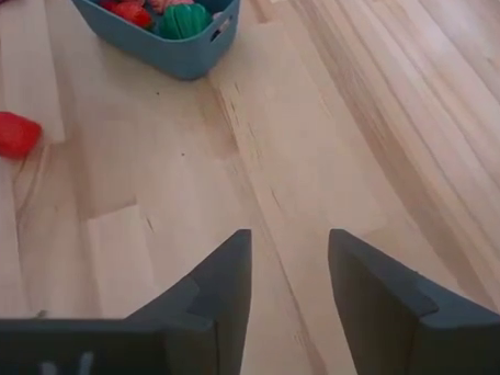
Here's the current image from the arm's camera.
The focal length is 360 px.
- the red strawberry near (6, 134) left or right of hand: left
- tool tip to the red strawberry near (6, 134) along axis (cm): 17.9
